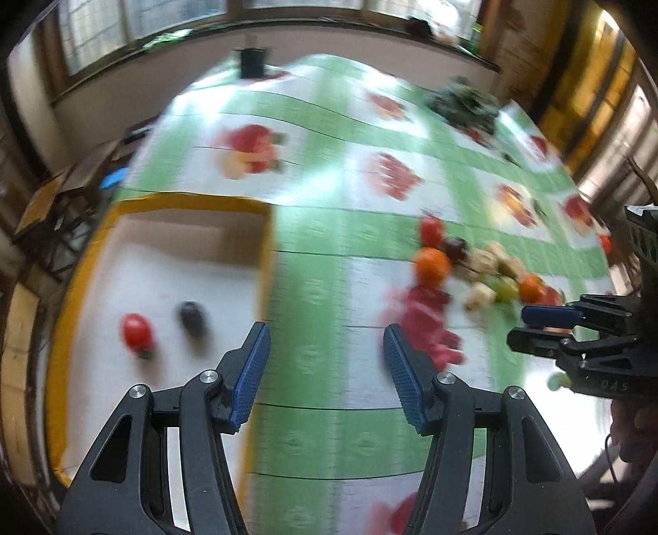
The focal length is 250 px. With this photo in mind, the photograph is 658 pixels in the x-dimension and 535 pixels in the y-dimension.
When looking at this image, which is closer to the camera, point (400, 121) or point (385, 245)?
point (385, 245)

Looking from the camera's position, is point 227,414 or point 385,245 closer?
point 227,414

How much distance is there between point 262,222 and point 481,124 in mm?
554

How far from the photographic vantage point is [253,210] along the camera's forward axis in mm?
209

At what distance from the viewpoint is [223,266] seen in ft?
0.715

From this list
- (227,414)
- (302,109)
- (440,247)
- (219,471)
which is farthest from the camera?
(302,109)

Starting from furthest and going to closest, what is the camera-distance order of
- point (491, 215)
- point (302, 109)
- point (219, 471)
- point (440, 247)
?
1. point (302, 109)
2. point (491, 215)
3. point (440, 247)
4. point (219, 471)

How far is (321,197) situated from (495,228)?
0.233 meters

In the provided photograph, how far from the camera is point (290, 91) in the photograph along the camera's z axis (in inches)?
12.70

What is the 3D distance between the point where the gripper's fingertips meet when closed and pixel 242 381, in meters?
0.061

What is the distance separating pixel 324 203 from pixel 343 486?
272 millimetres

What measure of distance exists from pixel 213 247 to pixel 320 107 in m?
0.273

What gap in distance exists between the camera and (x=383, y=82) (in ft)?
1.396

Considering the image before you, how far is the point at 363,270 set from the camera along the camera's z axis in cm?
23.4

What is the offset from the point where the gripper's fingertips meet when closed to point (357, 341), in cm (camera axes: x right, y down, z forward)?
(2.6, 2.5, 7.0)

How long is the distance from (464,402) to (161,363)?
0.213m

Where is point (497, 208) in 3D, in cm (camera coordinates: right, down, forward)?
(25.3, -8.9, 30.3)

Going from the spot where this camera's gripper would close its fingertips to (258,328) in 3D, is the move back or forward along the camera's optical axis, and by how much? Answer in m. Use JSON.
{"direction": "back", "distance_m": 0.019}

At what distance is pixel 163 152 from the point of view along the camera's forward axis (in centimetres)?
25.4

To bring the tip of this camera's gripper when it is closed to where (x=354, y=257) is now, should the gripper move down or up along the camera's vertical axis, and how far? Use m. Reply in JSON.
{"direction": "up", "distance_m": 0.045}

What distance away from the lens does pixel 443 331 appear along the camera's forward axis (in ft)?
0.686

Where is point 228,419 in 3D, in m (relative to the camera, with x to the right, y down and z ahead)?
(-0.030, 0.046, 0.063)

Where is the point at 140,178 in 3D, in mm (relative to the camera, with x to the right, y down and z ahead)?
(-230, -112, 238)

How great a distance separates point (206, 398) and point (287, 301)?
0.148m

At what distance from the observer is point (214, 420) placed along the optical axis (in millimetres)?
62

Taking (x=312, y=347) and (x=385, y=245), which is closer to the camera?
(x=312, y=347)

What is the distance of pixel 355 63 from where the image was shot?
1.363 ft
